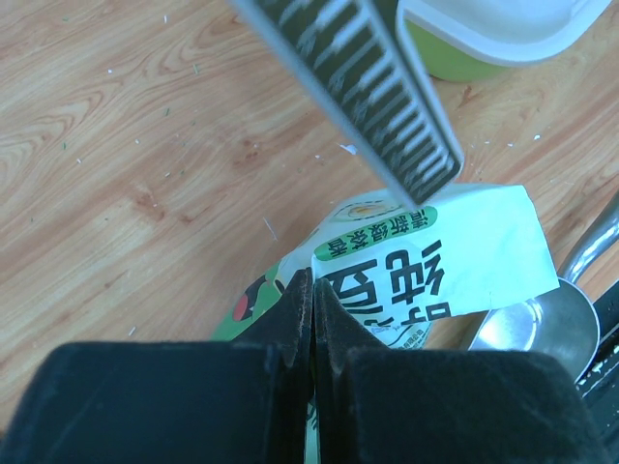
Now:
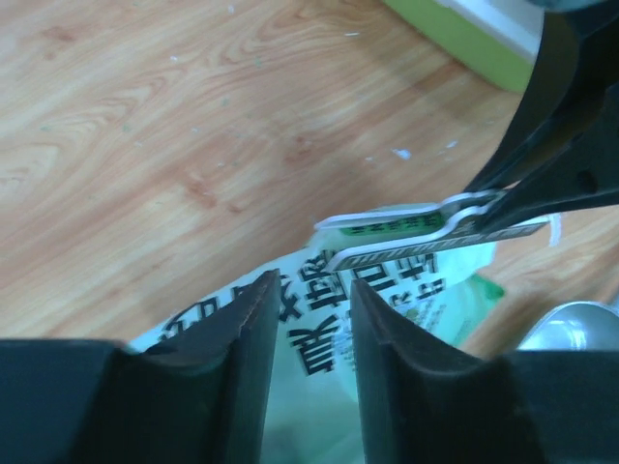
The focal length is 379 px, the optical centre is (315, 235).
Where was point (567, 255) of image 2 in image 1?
hidden
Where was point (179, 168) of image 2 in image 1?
[125, 182]
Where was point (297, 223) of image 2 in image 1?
[251, 226]
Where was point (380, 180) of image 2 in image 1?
[331, 176]
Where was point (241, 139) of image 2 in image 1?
[187, 147]
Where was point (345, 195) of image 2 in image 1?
[298, 194]
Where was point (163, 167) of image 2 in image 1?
[108, 182]
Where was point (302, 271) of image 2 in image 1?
moved
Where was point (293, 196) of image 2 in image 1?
[245, 200]
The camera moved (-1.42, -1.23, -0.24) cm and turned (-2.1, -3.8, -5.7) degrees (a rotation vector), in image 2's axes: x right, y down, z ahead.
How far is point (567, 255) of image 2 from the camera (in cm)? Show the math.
Same point in image 1: hidden, so can't triangulate
Depth by eye ≈ 30.5 cm
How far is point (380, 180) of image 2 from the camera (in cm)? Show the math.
Same point in image 1: (331, 176)
Lens distortion: small
With the camera's turn undone = (331, 176) rotated by (2.1, 3.8, 5.7) degrees = (363, 165)
Shift in x = 363 - 380 = -17 px
Pixels from centre = 363 - 315 = 48 px
Depth = (focal length × move right - pixels from centre × move ahead) / shift = (379 × (-1.42) - 48 × (-0.24)) / (-17) = (-538.18 - (-11.52)) / (-17) = -526.66 / (-17) = 31.0 cm
